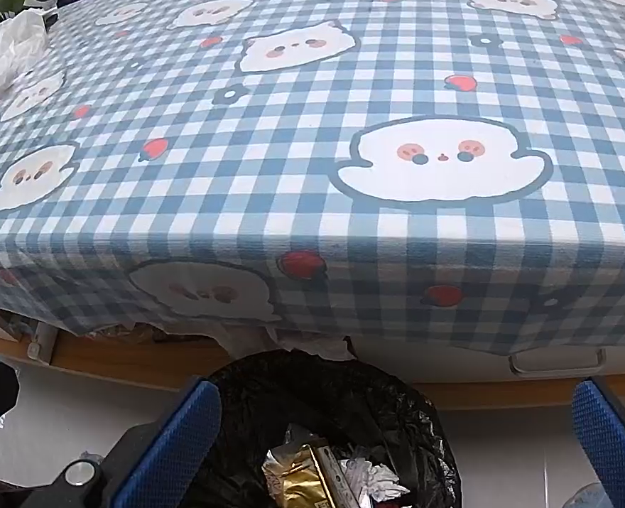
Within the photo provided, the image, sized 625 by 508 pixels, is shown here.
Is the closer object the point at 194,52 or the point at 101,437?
the point at 194,52

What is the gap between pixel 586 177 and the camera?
0.711 feet

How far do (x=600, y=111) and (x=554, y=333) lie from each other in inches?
6.44

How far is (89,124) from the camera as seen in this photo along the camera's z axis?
34.8 centimetres

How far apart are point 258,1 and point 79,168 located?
286 mm

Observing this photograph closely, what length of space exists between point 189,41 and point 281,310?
1.006 feet

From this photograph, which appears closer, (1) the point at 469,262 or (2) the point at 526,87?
(1) the point at 469,262

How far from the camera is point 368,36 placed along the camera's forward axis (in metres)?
0.35

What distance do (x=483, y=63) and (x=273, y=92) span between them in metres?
0.16

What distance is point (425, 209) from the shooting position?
0.22 m

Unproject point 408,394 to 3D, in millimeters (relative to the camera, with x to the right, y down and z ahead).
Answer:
(80, 122, 359)

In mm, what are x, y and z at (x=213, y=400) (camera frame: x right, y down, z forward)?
(-28, 38, 111)

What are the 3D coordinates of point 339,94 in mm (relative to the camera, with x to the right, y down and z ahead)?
(16, -113, 297)

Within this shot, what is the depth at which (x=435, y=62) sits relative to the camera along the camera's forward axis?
1.009 ft

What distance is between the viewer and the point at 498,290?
22.6 cm

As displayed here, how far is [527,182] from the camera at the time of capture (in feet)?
0.73

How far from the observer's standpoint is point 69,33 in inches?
22.13

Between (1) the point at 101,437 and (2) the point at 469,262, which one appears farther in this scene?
(1) the point at 101,437

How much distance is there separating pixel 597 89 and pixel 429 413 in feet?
0.99

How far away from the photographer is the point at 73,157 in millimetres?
320

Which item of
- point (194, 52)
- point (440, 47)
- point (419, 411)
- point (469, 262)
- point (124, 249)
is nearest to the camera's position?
point (469, 262)

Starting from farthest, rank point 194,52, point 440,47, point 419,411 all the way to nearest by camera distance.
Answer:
point 194,52 → point 419,411 → point 440,47

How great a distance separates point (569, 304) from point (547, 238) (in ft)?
0.20
